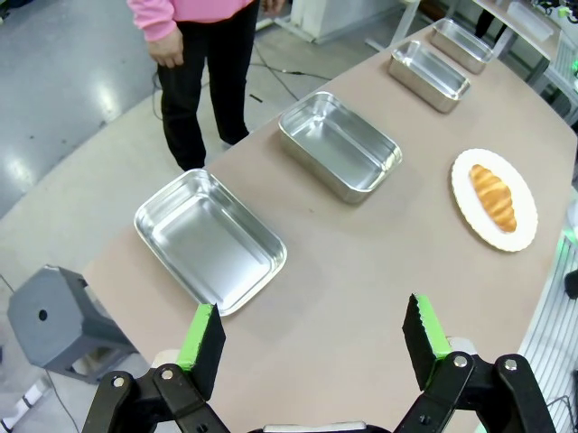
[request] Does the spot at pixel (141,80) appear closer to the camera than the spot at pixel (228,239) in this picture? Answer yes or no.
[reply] no
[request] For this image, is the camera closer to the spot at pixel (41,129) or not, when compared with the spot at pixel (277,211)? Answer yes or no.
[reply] no
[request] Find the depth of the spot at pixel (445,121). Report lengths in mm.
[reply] The camera is 627 mm from the spot at pixel (445,121).
